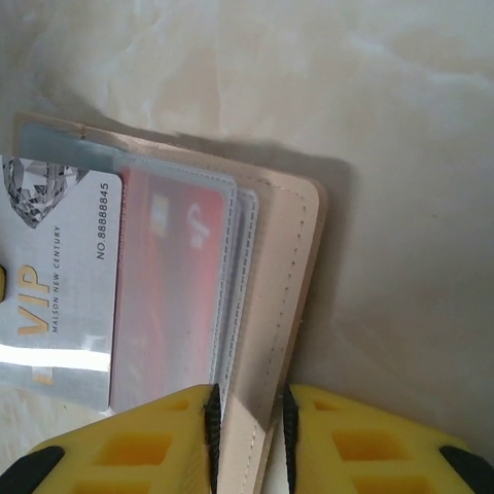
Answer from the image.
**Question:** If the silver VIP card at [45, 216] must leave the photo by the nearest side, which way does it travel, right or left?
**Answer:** left

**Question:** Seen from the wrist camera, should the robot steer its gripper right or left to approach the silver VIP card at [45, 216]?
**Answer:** left

